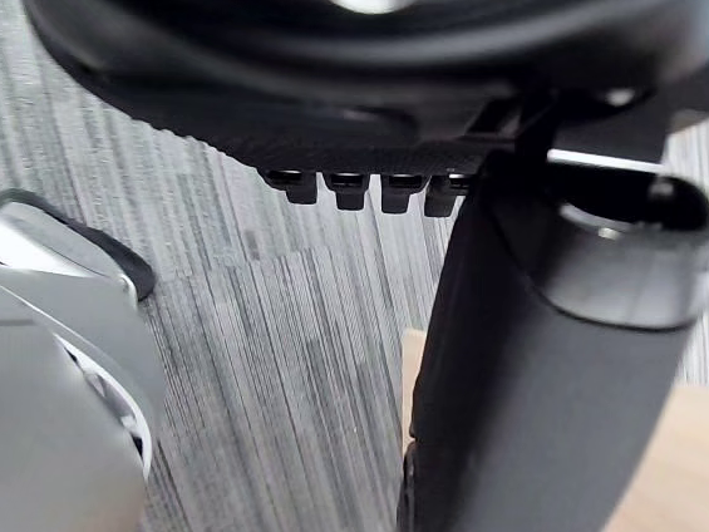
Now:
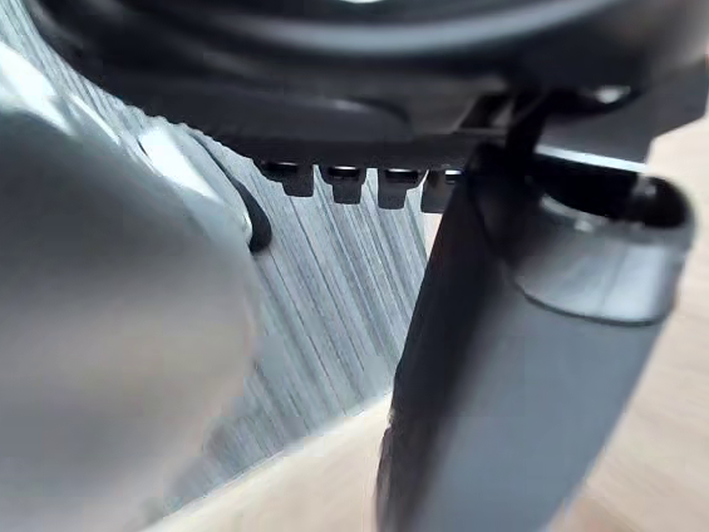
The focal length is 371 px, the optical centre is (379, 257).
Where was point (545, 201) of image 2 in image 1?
on the gripper
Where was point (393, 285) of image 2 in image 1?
[364, 459]
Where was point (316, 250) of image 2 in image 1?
[296, 425]
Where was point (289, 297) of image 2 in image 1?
[259, 475]
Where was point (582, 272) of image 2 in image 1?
moved
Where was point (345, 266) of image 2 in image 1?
[321, 441]
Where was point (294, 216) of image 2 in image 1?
[280, 391]
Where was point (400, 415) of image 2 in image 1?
on the gripper
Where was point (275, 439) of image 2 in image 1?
out of view
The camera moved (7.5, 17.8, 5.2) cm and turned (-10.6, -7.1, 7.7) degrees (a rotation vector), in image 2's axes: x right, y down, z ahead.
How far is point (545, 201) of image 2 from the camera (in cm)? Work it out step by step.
In image 1: it moves with the camera, so can't triangulate
Depth by eye ≈ 4.4 cm
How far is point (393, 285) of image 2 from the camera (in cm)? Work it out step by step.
In image 1: (364, 459)
Lens distortion: small
With the camera's turn undone = (364, 459) rotated by (10.6, 7.1, -7.7) degrees = (430, 376)
Disparity in y = 376 - 285 = 91 px
Pixels from centre = 376 - 257 = 119 px
Depth = (focal length · move down - pixels from centre · move ahead) / disparity = (371 · 17.8 - 119 · 5.2) / 91 = (6603.8 - 618.8) / 91 = 5985 / 91 = 65.8 cm
